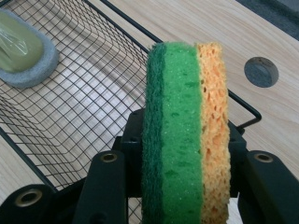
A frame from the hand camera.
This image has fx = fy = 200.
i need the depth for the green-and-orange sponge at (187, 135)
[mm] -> 62
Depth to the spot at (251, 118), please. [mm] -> 258
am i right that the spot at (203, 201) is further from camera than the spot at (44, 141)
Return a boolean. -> False
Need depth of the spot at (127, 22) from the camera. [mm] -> 302
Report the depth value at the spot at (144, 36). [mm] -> 295
